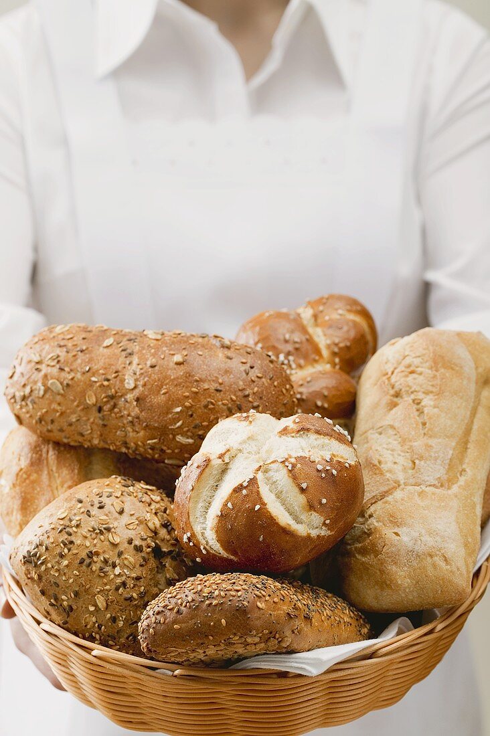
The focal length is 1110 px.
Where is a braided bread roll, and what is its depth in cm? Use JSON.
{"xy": [317, 350], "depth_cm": 71.1}
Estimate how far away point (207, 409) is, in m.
0.609
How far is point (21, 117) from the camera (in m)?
0.828
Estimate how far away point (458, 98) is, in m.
0.846
